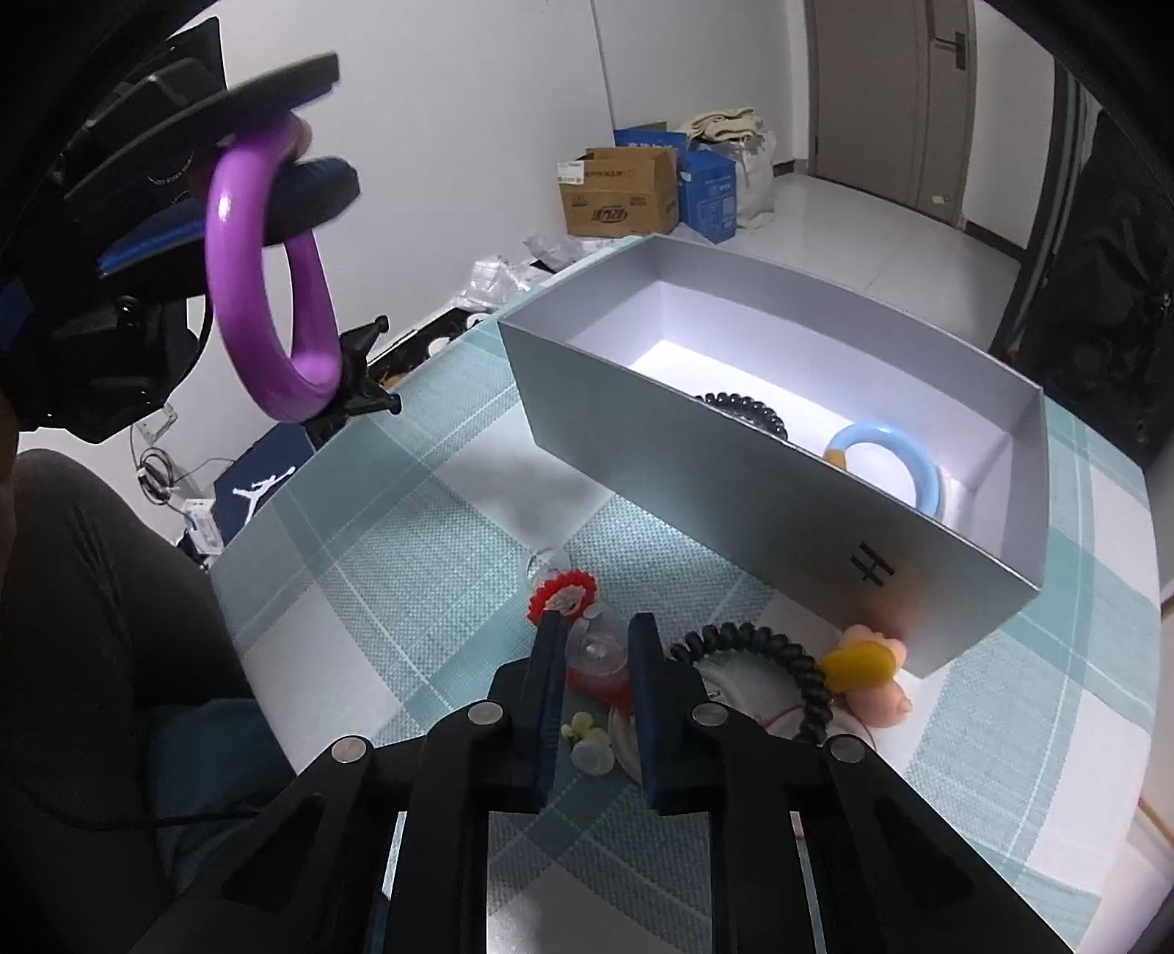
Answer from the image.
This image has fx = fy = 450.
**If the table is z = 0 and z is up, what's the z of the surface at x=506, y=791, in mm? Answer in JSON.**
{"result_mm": 60}

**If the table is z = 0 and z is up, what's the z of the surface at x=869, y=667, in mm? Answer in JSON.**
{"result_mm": 22}

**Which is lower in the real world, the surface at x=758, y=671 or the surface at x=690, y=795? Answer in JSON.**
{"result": "surface at x=758, y=671"}

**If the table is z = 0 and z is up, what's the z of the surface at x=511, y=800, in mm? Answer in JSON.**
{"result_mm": 58}

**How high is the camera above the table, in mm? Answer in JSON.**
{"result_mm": 137}

